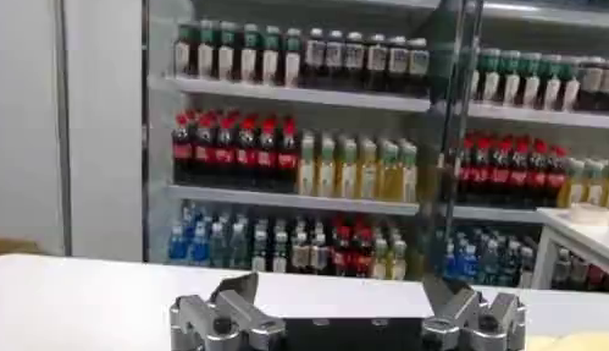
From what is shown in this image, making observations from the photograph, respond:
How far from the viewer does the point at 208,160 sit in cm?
137.9

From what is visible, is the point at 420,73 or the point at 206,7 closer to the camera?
the point at 420,73

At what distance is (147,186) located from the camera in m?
1.290

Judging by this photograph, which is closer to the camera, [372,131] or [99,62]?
[372,131]

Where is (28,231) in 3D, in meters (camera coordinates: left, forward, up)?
(1.377, 2.039, -0.281)

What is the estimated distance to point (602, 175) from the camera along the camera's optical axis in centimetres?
140.4

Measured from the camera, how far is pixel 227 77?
4.488ft

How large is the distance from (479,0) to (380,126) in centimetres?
61.8

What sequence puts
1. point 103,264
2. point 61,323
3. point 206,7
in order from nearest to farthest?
point 61,323 → point 103,264 → point 206,7

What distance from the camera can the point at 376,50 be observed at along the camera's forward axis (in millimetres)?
1356

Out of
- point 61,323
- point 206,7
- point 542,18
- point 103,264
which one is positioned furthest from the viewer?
point 206,7

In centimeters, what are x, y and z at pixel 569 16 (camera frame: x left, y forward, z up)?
(-87.6, 130.0, 52.5)

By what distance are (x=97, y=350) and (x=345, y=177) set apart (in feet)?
3.416

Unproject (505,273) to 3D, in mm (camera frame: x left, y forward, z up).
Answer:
(-740, 1443, -359)

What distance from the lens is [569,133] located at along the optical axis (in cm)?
168.9

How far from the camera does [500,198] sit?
1432mm

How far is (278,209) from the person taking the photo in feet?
5.293

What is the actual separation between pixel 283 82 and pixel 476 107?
2.160ft

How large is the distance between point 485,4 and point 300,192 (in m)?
0.870

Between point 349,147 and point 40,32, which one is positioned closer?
point 349,147

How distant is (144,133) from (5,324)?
33.75 inches

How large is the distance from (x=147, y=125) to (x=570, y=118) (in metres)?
1.411

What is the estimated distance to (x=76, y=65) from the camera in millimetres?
1923
